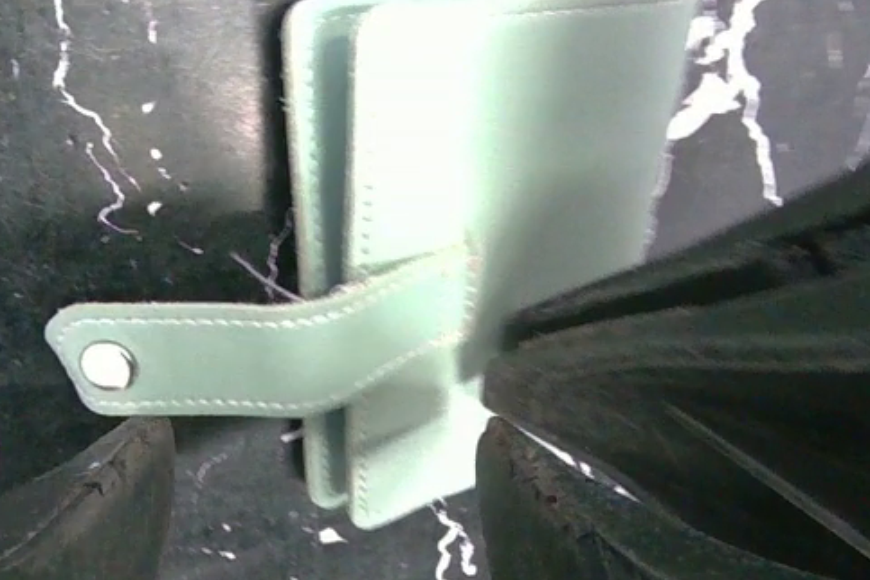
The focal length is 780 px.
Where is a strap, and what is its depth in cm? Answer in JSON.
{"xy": [217, 359], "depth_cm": 13.1}
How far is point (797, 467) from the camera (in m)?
0.110
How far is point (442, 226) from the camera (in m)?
0.136
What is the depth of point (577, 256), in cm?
15.6
